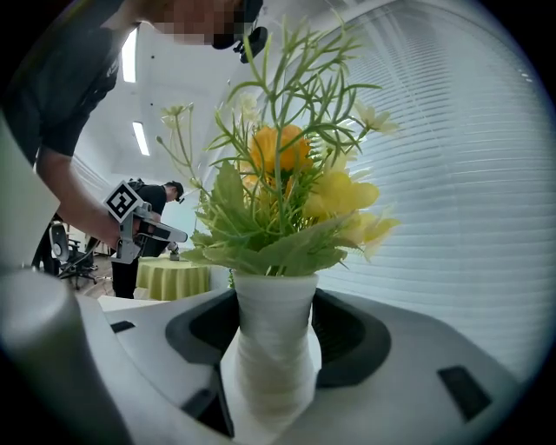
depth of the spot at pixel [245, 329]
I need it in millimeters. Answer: Roughly 86 millimeters
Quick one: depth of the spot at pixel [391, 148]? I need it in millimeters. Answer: Roughly 212 millimeters
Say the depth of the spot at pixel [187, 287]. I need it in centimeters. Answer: Roughly 90.9 centimeters
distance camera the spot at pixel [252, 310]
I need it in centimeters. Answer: Roughly 8.3 centimeters
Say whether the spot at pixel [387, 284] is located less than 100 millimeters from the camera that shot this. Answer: No
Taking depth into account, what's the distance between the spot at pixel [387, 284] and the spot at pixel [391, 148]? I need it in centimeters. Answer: Roughly 28.6 centimeters
